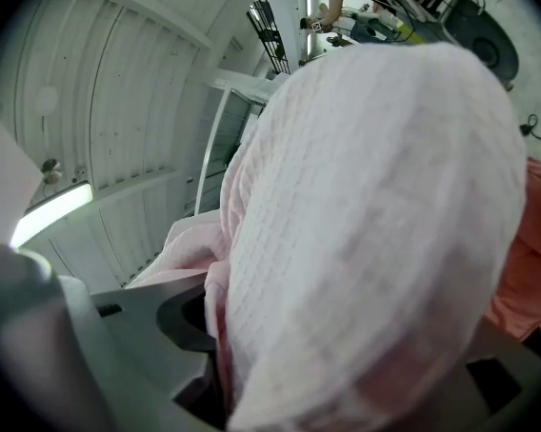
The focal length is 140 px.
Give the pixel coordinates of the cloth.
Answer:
[379, 211]

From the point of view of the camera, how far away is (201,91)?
143.3 centimetres

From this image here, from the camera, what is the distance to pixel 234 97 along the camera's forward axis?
106.6 cm

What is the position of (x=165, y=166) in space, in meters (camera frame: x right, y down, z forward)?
(-1.661, -0.745, 1.922)

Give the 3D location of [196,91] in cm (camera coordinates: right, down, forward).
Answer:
(-102.2, -161.1, 141.2)

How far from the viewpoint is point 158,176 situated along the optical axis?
5.754 feet

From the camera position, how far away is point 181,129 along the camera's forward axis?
67.83 inches

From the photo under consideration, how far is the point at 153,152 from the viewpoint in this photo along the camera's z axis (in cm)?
159.0

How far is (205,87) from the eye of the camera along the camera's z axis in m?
1.417

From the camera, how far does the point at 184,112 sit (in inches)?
62.06

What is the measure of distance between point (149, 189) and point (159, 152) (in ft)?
1.894

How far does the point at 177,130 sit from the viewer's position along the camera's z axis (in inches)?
67.74
